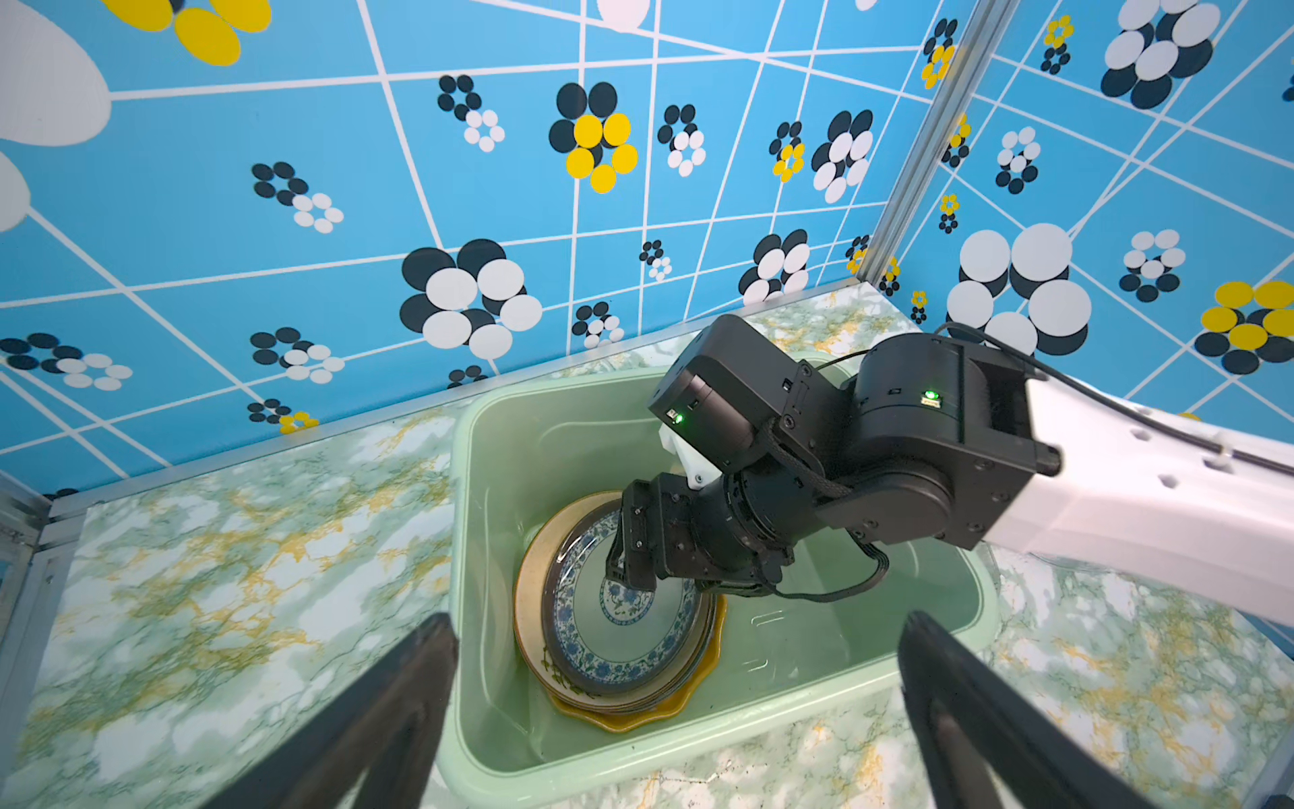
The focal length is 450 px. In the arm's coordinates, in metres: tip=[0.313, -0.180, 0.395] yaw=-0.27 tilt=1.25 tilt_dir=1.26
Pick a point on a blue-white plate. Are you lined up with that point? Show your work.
Blue-white plate: pixel (623, 630)
Where the gripper would land if lowered vertically: (623, 767)
Error right in the image ≈ 0.001 m
Error up in the image ≈ 0.108 m
Image right, in the arm's axes = (cos(yaw), sin(yaw)) = (cos(-0.27), sin(-0.27)) = (0.964, -0.267)
Image up, in the arm's axes = (-sin(yaw), cos(yaw)) = (0.267, 0.964)
Move = error right × image right + error up × image up = 0.001 × (0.964, -0.267) + 0.108 × (0.267, 0.964) = (0.030, 0.104) m
New position = tip + move = (0.313, -0.180) + (0.030, 0.104) = (0.343, -0.076) m
Length of the move = √(0.030² + 0.104²) = 0.108 m
Lined up (within 0.02 m)? 0.108 ≥ 0.02, so no
